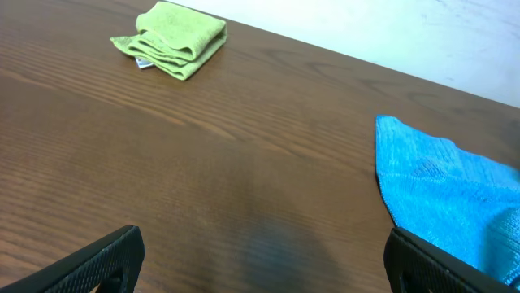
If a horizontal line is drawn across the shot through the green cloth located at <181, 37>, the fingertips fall below it.
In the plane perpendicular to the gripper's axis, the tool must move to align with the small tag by 16.6 cm to the left and 1.6 cm up.
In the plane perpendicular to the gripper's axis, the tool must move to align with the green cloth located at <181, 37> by 12.0 cm to the left and 4.8 cm up.
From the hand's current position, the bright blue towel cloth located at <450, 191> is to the right.
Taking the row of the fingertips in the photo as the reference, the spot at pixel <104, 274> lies below it.
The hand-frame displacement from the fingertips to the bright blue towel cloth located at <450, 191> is 24.3 cm to the right, 12.7 cm down and 20.7 cm forward.
